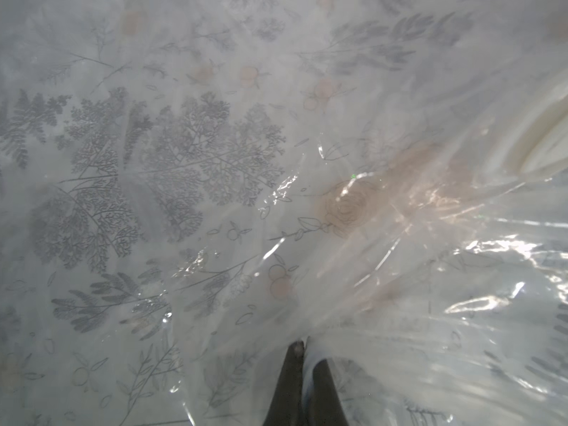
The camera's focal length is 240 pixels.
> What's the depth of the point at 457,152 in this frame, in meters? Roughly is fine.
The depth is 0.11 meters.
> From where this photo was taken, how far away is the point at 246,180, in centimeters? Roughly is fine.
13 centimeters from the camera.
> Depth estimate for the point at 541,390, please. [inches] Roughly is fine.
Approximately 4 inches.
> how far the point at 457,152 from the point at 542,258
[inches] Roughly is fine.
Close to 2 inches.
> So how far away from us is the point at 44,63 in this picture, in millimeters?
Maybe 175 millimeters.
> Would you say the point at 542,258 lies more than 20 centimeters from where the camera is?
no
